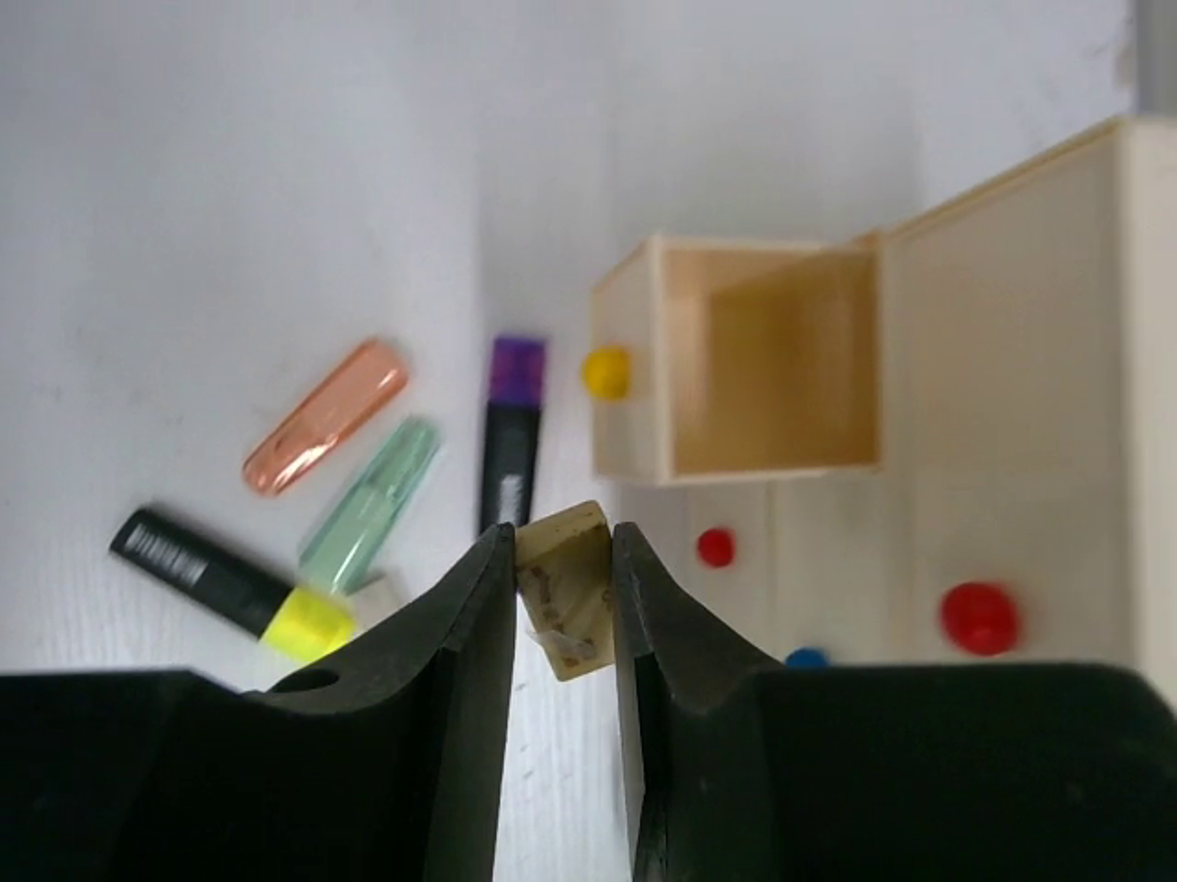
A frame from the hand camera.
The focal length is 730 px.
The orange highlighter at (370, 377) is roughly 0.025 m across.
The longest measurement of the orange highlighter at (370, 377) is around 0.086 m.
